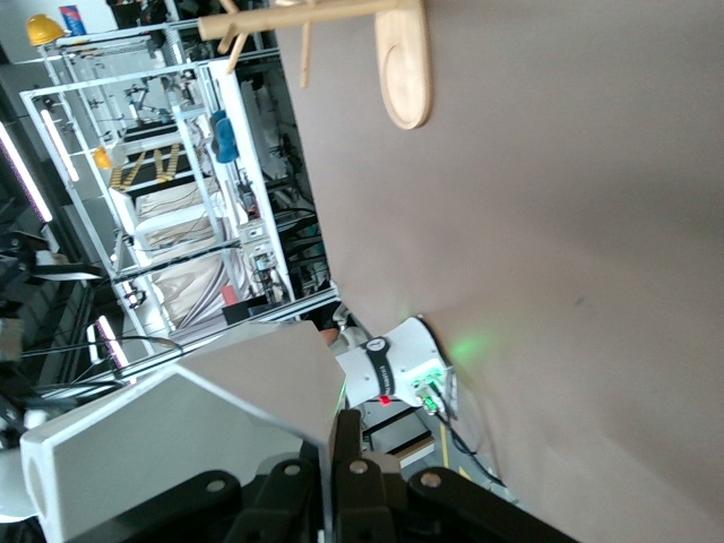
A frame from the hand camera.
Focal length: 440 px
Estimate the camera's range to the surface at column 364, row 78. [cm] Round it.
approximately 87 cm
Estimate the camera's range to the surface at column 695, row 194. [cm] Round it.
approximately 37 cm
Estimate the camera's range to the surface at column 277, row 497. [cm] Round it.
approximately 10 cm
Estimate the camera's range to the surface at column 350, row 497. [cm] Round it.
approximately 10 cm
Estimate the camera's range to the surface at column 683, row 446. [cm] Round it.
approximately 46 cm
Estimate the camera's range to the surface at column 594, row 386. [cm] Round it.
approximately 56 cm
